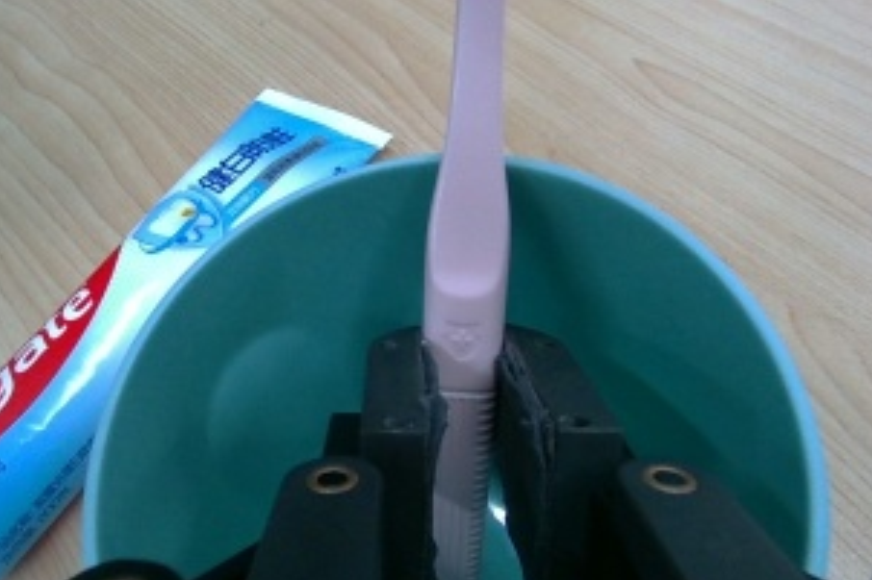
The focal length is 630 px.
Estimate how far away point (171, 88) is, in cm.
26.9
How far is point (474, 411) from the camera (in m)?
0.091
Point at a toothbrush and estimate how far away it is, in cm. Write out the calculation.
Position in the image: (469, 220)
Endpoints: (425, 341), (500, 344)
Span in the image = √((500 − 425)² + (344 − 341)²) = 75 px
Real span ≈ 1.0 cm
Distance from the camera = focal length × real span / span in the image = 630 × 1.0 / 75 = 8.4 cm
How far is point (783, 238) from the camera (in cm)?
19.3
